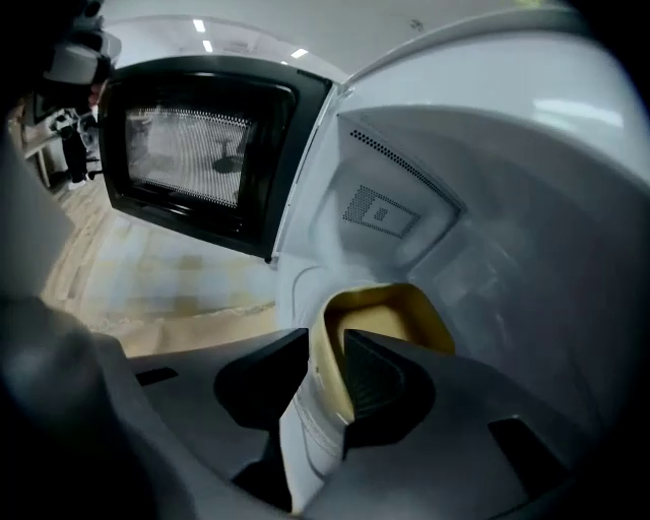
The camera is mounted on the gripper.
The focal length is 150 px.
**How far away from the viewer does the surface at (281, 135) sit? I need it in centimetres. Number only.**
13.4

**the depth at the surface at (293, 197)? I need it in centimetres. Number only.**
19.3

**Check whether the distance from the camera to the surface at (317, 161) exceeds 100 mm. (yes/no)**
yes

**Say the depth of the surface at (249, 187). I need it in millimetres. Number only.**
181

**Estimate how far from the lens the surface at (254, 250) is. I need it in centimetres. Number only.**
24.5

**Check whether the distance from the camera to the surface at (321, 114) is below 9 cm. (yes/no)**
no

